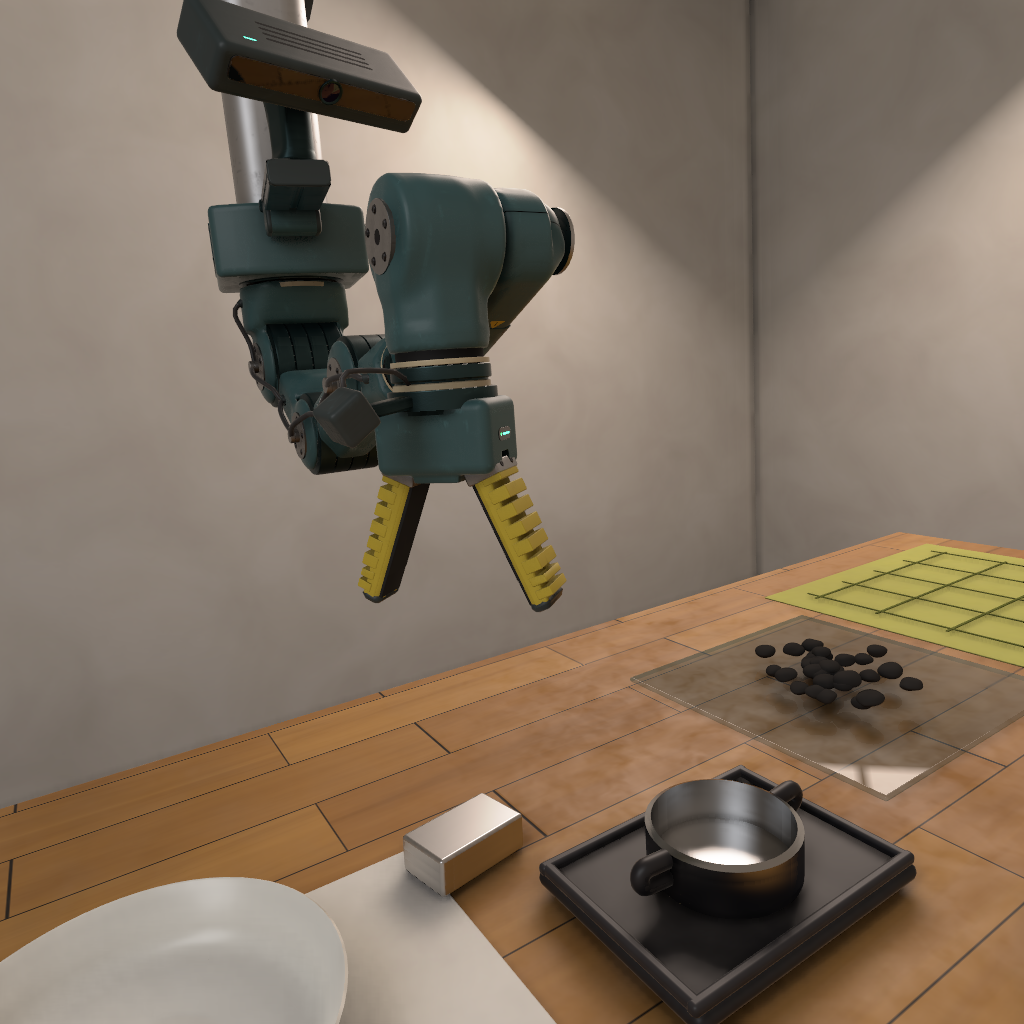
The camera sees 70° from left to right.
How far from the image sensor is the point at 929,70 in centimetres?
256.2

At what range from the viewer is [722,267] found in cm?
321.3

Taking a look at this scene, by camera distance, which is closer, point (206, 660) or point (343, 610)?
point (206, 660)

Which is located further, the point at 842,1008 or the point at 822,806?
the point at 822,806

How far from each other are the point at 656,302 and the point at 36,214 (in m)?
2.155

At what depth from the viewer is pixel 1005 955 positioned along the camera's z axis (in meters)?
0.421

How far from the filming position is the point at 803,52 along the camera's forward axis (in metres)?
2.942

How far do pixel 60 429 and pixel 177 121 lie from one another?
91.1 cm

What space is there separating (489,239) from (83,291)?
1.960 metres

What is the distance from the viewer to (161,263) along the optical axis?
2.061 meters

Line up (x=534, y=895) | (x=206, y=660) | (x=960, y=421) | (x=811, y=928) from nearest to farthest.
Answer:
(x=811, y=928) → (x=534, y=895) → (x=206, y=660) → (x=960, y=421)

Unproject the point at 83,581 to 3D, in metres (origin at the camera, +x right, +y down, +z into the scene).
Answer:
(-1.198, 0.194, 2.054)

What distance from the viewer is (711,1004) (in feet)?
1.248

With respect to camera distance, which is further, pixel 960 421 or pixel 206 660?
pixel 960 421

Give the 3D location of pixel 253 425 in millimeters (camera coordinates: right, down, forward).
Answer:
(-790, -264, 2246)

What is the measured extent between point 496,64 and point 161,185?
1.219m

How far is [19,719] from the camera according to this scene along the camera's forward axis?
2013 mm

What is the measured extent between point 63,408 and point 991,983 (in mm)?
2222

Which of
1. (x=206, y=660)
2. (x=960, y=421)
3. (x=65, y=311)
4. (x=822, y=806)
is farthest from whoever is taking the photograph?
(x=960, y=421)

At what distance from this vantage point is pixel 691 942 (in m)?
0.425

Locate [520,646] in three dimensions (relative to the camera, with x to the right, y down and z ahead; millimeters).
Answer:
(33, 528, 2882)

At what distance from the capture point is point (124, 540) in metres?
2.096

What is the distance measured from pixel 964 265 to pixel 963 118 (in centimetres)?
48.3
